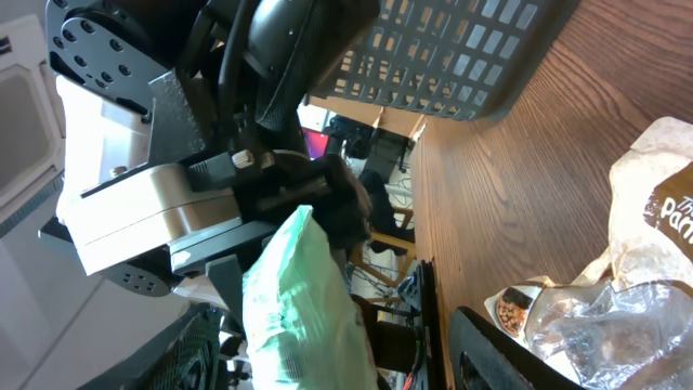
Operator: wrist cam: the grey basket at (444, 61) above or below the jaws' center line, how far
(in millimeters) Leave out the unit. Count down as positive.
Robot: -39
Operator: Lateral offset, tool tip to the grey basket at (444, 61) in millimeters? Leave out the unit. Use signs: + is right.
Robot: 124
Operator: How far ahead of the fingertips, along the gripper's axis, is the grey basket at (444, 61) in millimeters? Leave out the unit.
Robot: 400
